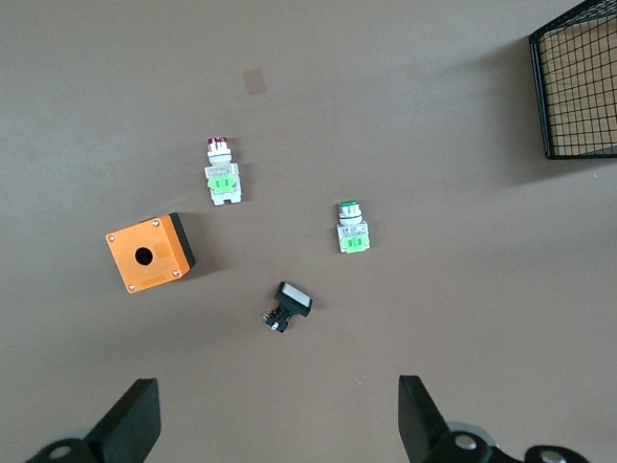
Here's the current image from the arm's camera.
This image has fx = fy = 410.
Prompt: How far from the camera would you say the point at x=193, y=202 is (centimeters)? Use a full sentence.
Response: The point at x=193, y=202 sits 53.9 centimetres from the camera.

Prompt: Estimate the camera's range to the point at x=1, y=358. Measure in centimeters. Use a full sentence.
Response: In this image, the depth of the point at x=1, y=358 is roughly 57.7 centimetres.

Prompt: Using depth, how far is the point at x=193, y=202 from the point at x=409, y=38 (centimeters)? Use a full sentence.
Response: The segment joining the point at x=193, y=202 and the point at x=409, y=38 has a length of 34.6 centimetres.

Prompt: Please tell me the depth of the point at x=409, y=38 as seen from the camera. Measure in centimeters. Use a full sentence.
Response: The point at x=409, y=38 sits 50.4 centimetres from the camera.

Prompt: How much is the distance from the point at x=150, y=194 to the point at x=493, y=307 (centimeters)? Use a full sentence.
Response: The point at x=150, y=194 and the point at x=493, y=307 are 49.3 centimetres apart.

Prompt: Estimate the true distance between the point at x=270, y=36 and the point at x=1, y=358. Measure in centimeters. Use a full sentence.
Response: A string stretched from the point at x=270, y=36 to the point at x=1, y=358 would measure 58.6 centimetres.

Prompt: How far into the scene is the point at x=327, y=98, counting from the camera (centimeters)? Use a full sentence.
Response: The camera is separated from the point at x=327, y=98 by 51.6 centimetres.

Prompt: What's the distance from my viewpoint to the point at x=270, y=36 (centimeters)? Use a full sentence.
Response: The camera's distance to the point at x=270, y=36 comes out to 50.4 centimetres.

